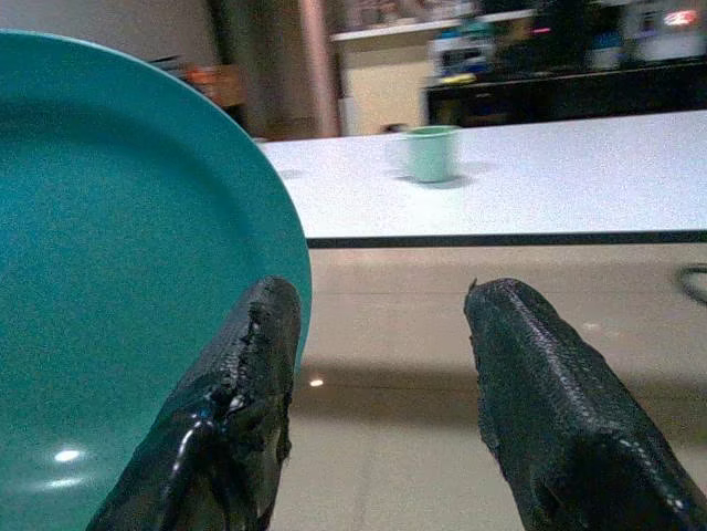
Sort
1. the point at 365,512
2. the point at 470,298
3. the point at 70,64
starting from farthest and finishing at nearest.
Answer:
the point at 365,512 > the point at 70,64 > the point at 470,298

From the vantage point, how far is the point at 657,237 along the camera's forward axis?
476mm

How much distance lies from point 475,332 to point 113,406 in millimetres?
158

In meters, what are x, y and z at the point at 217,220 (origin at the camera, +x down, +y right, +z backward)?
(-0.018, -0.058, -0.194)

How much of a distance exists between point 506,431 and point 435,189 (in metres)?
0.660

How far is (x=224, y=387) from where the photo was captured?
0.204ft

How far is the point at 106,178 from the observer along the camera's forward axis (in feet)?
0.588

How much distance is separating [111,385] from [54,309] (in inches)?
1.46

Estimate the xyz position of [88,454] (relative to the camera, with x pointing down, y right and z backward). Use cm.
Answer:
(7.6, -10.4, -17.8)

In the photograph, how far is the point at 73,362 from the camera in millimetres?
179

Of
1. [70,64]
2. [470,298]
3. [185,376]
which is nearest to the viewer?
[185,376]

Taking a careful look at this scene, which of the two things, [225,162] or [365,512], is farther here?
[365,512]

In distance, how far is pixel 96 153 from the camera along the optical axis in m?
0.177

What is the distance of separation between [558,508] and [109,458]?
0.580ft

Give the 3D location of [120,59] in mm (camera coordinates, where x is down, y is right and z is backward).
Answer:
(-74, -84, -165)

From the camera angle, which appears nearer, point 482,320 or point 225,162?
point 482,320

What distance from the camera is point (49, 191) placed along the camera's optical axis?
0.173m

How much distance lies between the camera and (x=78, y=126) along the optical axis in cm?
17.3

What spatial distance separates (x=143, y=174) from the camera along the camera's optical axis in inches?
7.21

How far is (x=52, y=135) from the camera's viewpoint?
0.172 metres

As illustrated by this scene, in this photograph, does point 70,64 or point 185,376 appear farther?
point 70,64

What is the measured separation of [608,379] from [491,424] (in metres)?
0.024

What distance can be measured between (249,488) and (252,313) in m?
0.027
